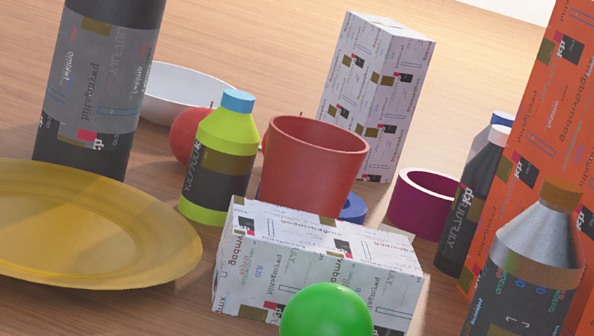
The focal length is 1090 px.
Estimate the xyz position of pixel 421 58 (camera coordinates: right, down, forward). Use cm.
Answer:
(13.9, -12.3, 122.2)

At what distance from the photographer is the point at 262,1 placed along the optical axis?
88.69 inches

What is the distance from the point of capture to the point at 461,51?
7.705 ft

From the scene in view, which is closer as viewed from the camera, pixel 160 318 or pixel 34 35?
pixel 160 318

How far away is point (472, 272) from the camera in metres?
0.991

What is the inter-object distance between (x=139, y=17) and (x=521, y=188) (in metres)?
0.363

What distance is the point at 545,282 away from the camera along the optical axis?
2.548 ft

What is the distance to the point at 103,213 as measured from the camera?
938 millimetres

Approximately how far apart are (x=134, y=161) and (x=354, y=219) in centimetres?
23.3

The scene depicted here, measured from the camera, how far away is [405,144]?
1.464 m

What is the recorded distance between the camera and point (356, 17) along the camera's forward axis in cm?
124.7

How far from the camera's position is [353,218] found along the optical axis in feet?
3.443

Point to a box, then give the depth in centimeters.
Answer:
[375,87], 120.8 centimeters

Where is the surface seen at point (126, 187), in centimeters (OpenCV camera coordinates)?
(-15.2, 1.8, 97.4)

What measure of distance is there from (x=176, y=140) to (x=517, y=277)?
1.447 ft

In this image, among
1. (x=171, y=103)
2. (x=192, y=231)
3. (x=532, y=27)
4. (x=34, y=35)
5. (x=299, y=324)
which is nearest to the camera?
(x=299, y=324)

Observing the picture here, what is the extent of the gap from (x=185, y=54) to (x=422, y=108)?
381mm

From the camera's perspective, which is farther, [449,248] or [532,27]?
[532,27]
